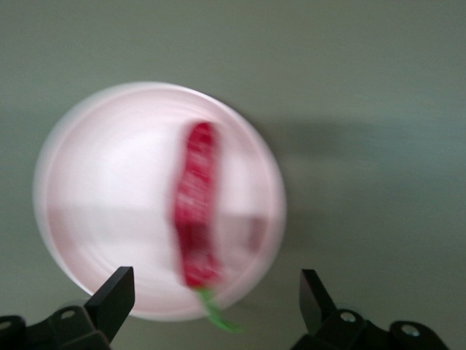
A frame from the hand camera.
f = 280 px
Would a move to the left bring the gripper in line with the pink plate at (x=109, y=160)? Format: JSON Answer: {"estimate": true}
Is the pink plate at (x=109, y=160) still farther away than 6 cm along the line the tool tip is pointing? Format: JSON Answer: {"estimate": true}
